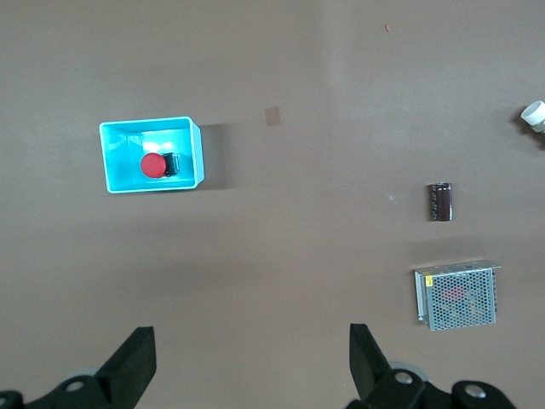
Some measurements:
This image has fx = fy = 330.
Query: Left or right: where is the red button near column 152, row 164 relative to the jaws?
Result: left
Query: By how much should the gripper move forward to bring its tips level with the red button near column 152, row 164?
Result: 34.5 centimetres
